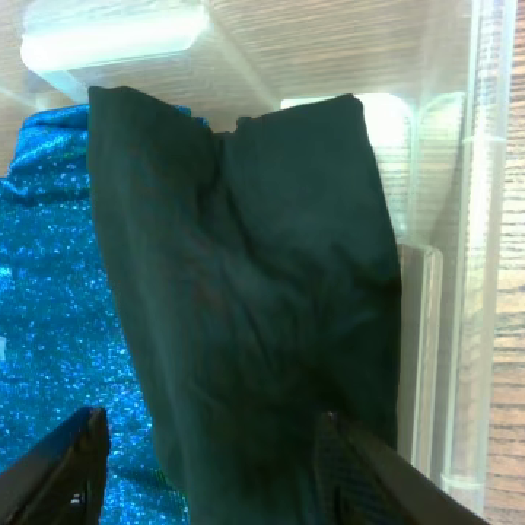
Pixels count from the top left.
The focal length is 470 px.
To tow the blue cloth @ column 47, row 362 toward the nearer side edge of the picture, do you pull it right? no
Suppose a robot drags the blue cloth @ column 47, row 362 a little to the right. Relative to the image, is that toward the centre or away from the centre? toward the centre
